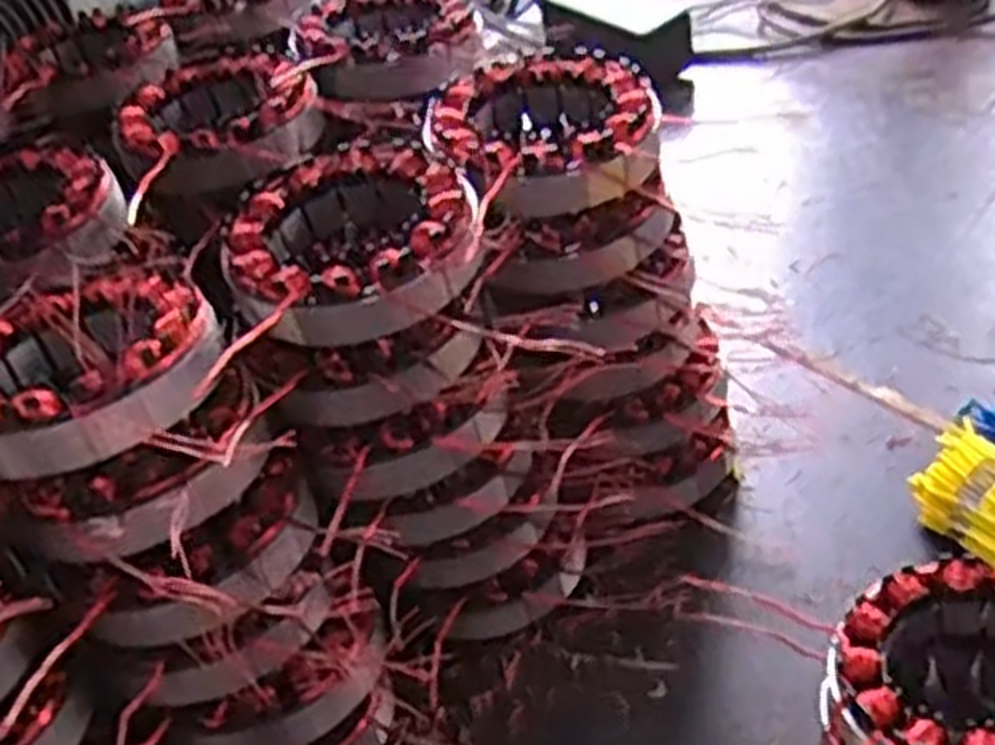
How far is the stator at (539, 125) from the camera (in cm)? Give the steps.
Edges: (425, 130), (659, 130)
Real span ≈ 8.9 cm
Span in pixels = 659 - 425 = 234 px
Focal length ≈ 1160 px
Distance from the camera = focal length · real span / span in pixels = 1160 · 8.9 / 234 = 44.1 cm
